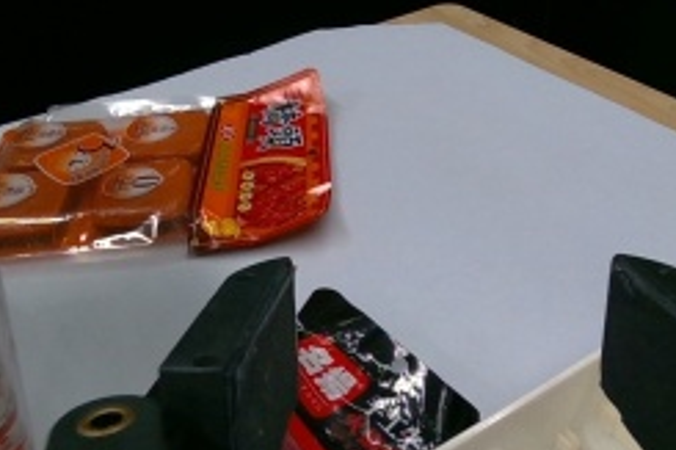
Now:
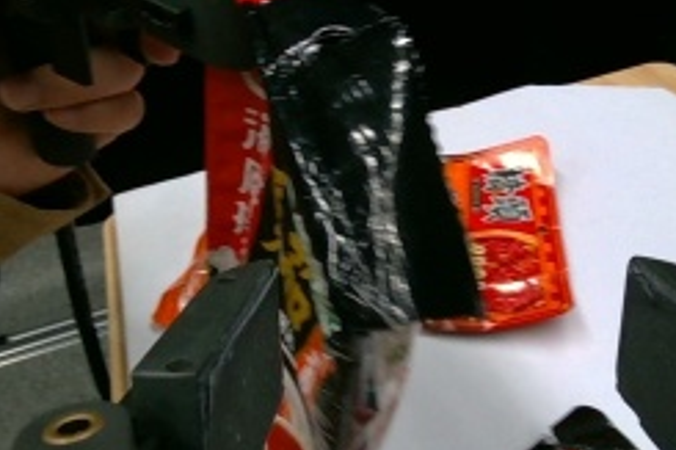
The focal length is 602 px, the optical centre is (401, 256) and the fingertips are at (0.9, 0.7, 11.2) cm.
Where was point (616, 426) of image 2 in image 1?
[353, 304]
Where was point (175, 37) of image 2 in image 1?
out of view
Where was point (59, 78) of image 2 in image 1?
out of view
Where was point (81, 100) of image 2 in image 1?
out of view
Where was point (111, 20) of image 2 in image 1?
out of view
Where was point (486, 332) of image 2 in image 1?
[251, 246]
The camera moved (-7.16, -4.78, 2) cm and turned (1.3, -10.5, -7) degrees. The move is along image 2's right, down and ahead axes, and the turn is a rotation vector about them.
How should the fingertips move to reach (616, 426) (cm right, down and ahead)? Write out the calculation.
In image 1: (353, 304)
Lens distortion: small
Corrected for the turn = (353, 304) rotated by (-1.3, 10.5, 7) degrees = (457, 318)
Shift in x = 457 − 616 = -159 px
Pixels from centre = 457 − 401 = 56 px
Depth = (focal length × move right − pixels from centre × move ahead) / shift = (602 × (-7.16) − 56 × 2) / (-159) = (-4310.32 − 112) / (-159) = -4422.32 / (-159) = 27.8 cm
Right of the camera = (x − centre x) × depth / focal length = (616 − 401) × 27.8 / 602 = 9.9 cm
Down from the camera = (y − centre y) × depth / focal length = (426 − 256) × 27.8 / 602 = 7.9 cm
Offset = (right, down, depth) − fingertips = (9.9, 7.9, 27.8) − (0.9, 0.7, 11.2) = (9.0, 7.2, 16.6) cm
Between the fingers? no
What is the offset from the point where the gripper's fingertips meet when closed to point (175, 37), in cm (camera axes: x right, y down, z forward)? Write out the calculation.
In image 1: out of view, so can't triangulate
Depth ≈ 18.9 cm
Right of the camera = (x − centre x) × depth / focal length = (175 − 401) × 18.9 / 602 = -7.1 cm
Down from the camera = (y − centre y) × depth / focal length = (37 − 256) × 18.9 / 602 = -6.9 cm
Offset = (right, down, depth) − fingertips = (-7.1, -6.9, 18.9) − (0.9, 0.7, 11.2) = (-8.0, -7.6, 7.7) cm
Between the fingers? no
